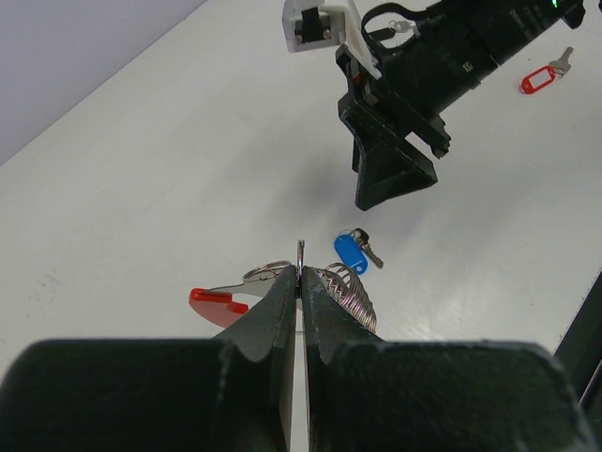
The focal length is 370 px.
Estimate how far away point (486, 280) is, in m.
0.363
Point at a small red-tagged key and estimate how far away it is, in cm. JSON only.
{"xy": [544, 75], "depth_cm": 45.8}
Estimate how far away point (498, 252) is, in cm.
37.3
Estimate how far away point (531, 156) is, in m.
0.416
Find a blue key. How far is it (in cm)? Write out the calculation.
Position in the image: (348, 249)
Edge pixels: (339, 235), (362, 273)
Size in the image = √((362 - 339)² + (273 - 235)²) = 44 px
Physical size ≈ 4.7 cm
Distance from the camera = focal length × physical size / size in the image = 370 × 4.7 / 44 = 39.5 cm
